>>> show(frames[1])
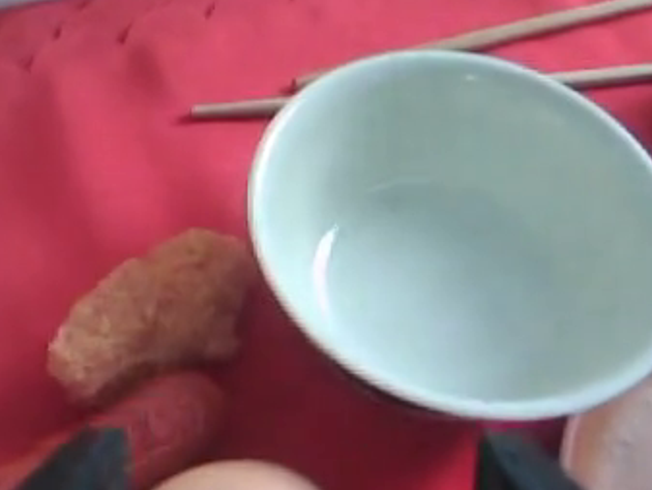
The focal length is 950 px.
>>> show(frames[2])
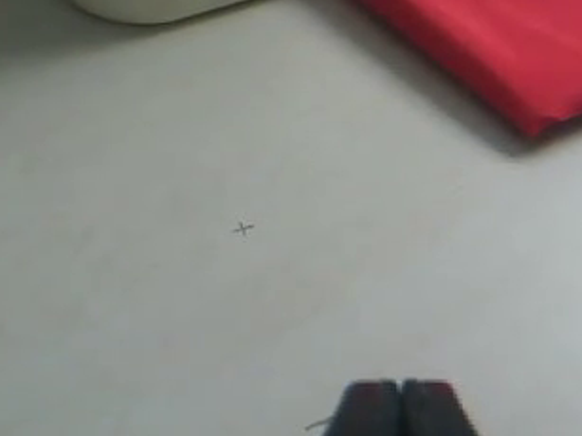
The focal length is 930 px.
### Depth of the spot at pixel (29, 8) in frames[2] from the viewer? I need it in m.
About 0.525 metres

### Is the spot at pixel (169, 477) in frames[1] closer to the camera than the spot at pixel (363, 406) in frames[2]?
No

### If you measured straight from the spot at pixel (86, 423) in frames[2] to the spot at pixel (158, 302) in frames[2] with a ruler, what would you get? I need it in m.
About 0.059 metres

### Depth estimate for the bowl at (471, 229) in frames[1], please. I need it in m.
About 0.324 metres

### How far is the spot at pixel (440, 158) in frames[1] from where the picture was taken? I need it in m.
About 0.320 metres

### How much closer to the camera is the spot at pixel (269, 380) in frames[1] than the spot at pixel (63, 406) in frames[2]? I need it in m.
0.045 metres

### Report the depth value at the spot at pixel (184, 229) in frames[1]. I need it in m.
About 0.319 metres

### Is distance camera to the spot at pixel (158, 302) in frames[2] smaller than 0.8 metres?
Yes

